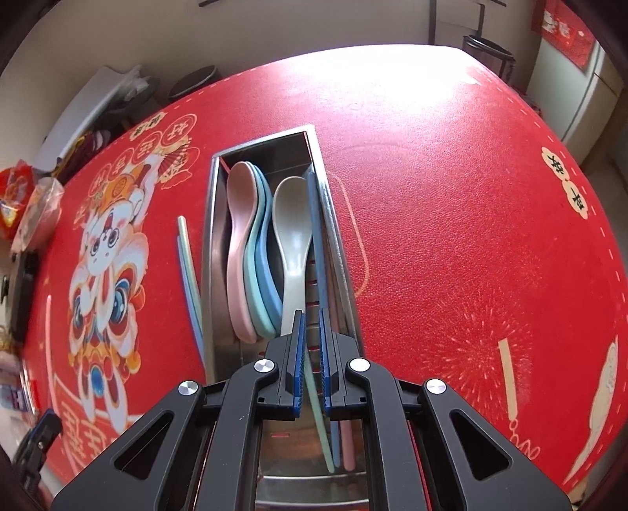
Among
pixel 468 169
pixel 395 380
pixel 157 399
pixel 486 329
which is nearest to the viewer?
pixel 395 380

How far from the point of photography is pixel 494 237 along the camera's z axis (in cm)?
16.4

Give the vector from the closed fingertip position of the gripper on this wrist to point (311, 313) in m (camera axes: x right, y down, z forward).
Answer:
(0.000, -0.001, 0.035)

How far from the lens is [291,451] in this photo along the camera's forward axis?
135 mm

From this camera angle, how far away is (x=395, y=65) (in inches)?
11.19

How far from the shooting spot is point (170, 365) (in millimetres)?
174

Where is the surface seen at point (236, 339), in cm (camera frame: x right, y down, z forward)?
(-5.4, 5.8, 16.7)

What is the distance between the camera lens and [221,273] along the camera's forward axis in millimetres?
167

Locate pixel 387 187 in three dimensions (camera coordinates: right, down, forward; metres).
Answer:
(0.069, -0.065, 0.199)

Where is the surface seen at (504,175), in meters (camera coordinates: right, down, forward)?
(0.206, -0.090, 0.182)

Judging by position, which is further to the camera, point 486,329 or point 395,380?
point 486,329

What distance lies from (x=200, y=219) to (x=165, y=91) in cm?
112.3

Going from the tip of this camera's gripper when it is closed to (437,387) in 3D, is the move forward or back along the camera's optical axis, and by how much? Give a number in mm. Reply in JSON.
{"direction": "back", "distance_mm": 67}

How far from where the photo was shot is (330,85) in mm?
277

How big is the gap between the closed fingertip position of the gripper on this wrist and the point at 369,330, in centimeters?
5.2

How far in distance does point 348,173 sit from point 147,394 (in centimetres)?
28.5

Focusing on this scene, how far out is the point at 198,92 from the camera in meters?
0.356

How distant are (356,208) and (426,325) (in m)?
0.108

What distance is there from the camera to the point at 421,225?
7.12 inches

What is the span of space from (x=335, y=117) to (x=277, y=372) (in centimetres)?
26.8

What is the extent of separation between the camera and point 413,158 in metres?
0.206

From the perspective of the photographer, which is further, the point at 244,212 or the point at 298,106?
the point at 298,106

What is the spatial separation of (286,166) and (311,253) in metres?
0.098

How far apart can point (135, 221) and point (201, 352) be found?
0.655ft

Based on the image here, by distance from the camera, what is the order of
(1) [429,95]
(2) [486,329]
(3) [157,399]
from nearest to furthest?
(2) [486,329]
(3) [157,399]
(1) [429,95]

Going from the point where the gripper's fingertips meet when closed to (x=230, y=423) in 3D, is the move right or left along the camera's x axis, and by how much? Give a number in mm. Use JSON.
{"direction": "left", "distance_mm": 23}

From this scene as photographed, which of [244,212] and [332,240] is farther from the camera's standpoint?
[244,212]
